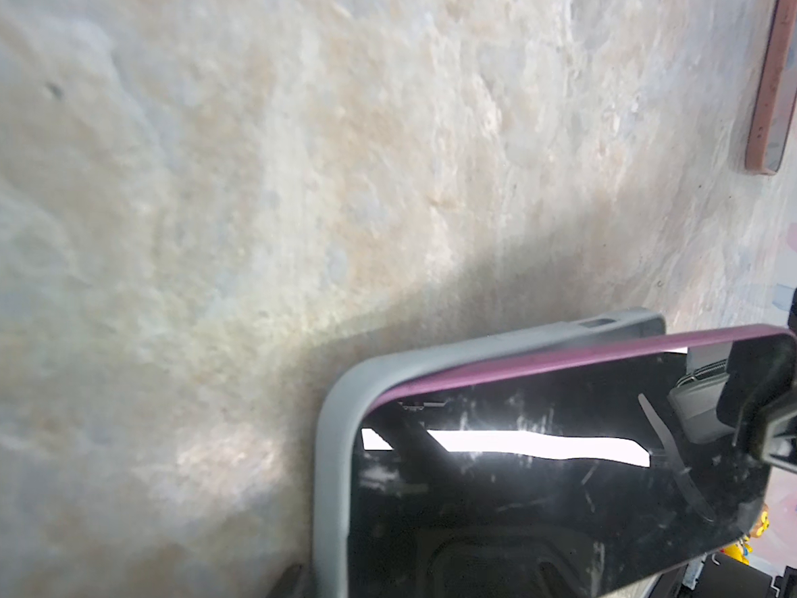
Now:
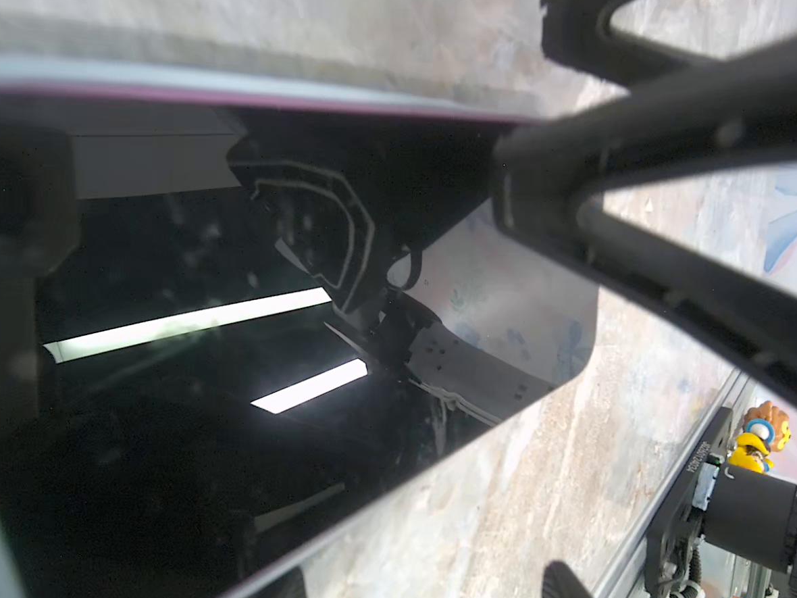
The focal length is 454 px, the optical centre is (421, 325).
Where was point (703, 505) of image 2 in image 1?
[691, 584]
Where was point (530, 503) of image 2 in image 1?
hidden
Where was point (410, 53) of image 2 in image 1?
[564, 318]
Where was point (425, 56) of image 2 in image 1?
[570, 316]
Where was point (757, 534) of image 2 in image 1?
out of view
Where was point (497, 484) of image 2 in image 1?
hidden
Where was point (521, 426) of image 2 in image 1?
hidden
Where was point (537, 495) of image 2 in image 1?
hidden
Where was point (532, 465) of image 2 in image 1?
hidden
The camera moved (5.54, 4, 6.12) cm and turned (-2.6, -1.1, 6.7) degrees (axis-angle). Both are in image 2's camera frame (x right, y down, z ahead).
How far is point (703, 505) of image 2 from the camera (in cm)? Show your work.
Same point in image 1: (691, 584)
Lens distortion: small, but non-square pixels can throw off triangulation
Depth by eye ≈ 34.7 cm
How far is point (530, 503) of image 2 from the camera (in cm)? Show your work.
Same point in image 1: hidden, so can't triangulate
Depth by eye ≈ 17.3 cm
